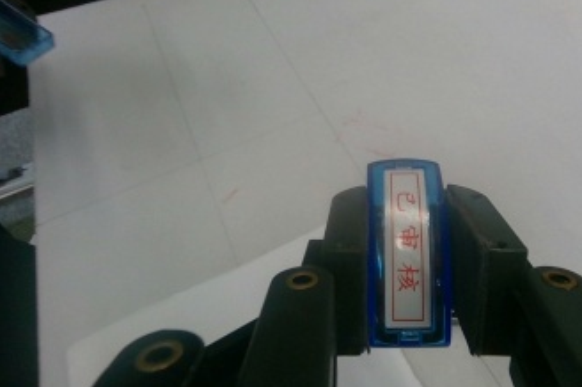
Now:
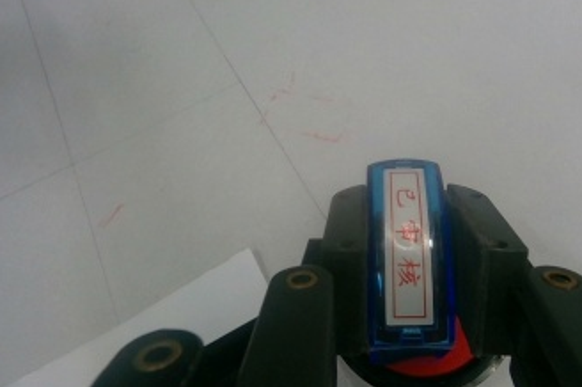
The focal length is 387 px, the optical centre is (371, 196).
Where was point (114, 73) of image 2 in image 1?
[227, 98]
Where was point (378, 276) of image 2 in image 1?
moved
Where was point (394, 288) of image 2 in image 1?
moved
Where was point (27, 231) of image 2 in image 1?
[170, 202]
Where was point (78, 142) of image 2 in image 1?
[203, 145]
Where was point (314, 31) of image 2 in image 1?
[375, 79]
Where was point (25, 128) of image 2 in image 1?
[164, 132]
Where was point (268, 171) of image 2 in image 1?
[342, 173]
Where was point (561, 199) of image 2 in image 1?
[548, 206]
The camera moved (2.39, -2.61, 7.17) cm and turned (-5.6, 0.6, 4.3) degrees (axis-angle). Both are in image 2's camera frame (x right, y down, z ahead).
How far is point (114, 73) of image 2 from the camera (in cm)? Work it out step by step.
Same point in image 1: (227, 98)
Lens distortion: small
With the camera's turn undone = (227, 98) rotated by (5.6, -0.6, -4.3) degrees = (209, 68)
Shift in x = 209 − 114 = 95 px
Pixels from centre = 209 − 371 = -162 px
Depth = (focal length × move right − pixels from centre × move ahead) / shift = (387 × 2.39 − (-162) × 7.17) / 95 = (924.93 − (-1161.54)) / 95 = 2086.47 / 95 = 22.0 cm
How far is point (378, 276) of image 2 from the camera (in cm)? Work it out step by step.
Same point in image 1: it moved, so can't triangulate
Depth ≈ 8.2 cm
